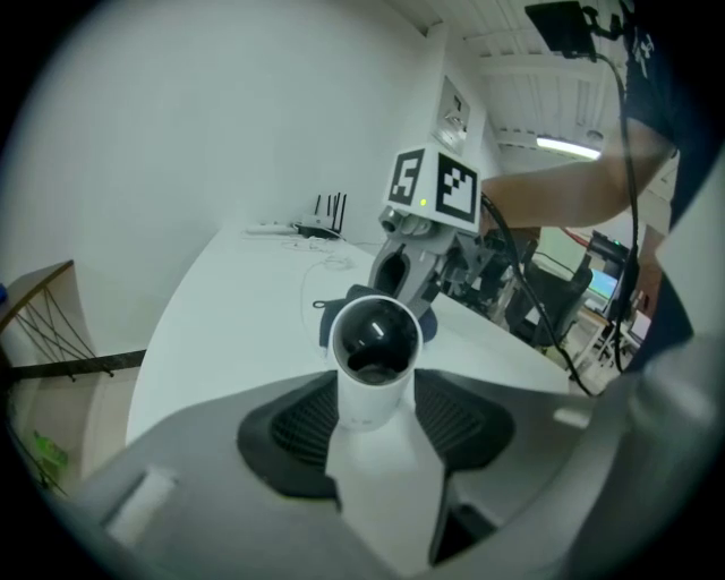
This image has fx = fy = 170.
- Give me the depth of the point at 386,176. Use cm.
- ~106.3 centimetres
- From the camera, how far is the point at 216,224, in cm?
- ~62.8 centimetres
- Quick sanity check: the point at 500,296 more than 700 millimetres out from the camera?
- yep
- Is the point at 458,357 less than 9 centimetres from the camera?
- nope
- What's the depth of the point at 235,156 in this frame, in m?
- ~0.536 metres
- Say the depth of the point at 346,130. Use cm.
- ~76.2 centimetres
